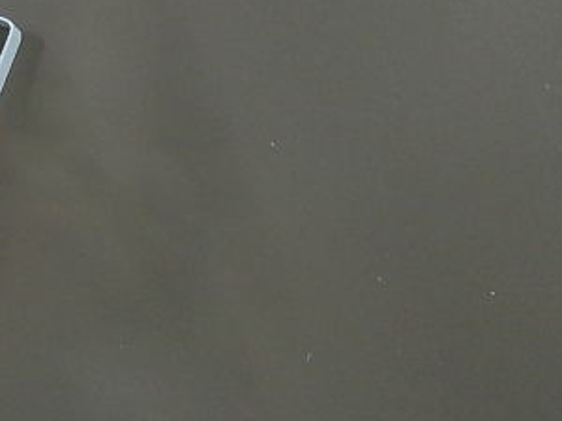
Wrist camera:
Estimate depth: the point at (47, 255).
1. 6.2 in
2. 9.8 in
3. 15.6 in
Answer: 3
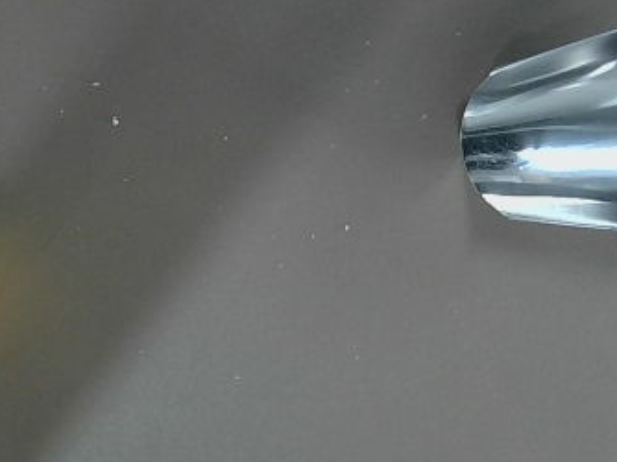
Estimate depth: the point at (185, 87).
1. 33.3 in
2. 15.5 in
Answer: 2
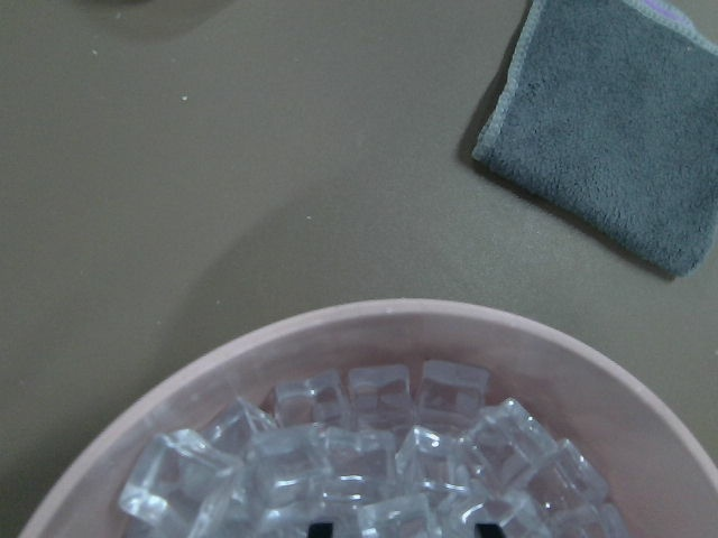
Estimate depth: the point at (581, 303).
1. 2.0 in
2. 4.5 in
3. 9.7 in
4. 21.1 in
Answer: 3
